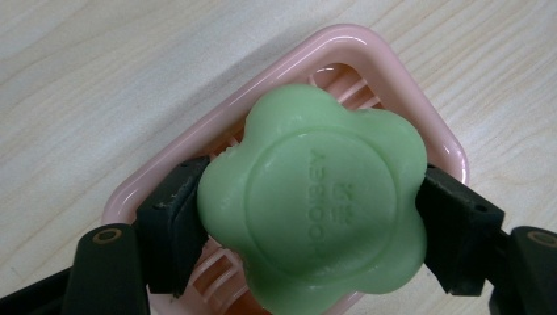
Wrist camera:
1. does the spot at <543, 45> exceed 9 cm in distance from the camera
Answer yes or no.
Yes.
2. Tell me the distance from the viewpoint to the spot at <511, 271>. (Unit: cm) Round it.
The depth is 6 cm.
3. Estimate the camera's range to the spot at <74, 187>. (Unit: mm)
Estimated at 121 mm.
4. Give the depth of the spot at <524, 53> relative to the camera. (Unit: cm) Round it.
Somewhere near 14 cm.
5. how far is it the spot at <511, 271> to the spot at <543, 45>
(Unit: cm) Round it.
Somewhere around 14 cm.
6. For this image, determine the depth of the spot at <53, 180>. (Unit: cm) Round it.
Roughly 12 cm from the viewpoint.
